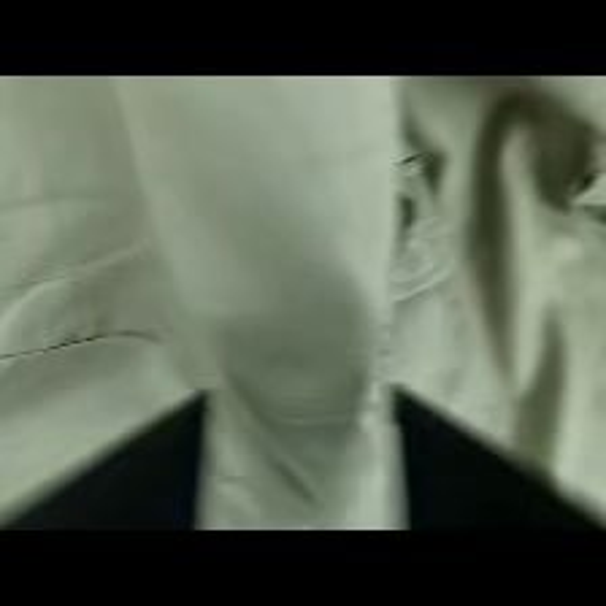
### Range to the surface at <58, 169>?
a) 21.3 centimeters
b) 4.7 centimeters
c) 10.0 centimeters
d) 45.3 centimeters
a)

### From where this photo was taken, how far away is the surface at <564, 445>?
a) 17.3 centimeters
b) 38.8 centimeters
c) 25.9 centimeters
c)

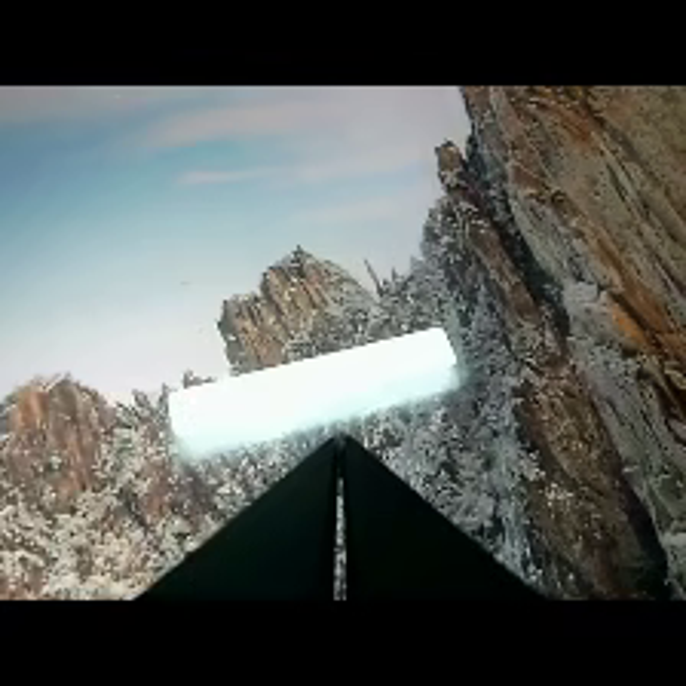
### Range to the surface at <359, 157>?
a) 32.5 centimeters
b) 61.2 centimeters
b)

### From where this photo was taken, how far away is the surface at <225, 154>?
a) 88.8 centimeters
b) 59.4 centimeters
b)

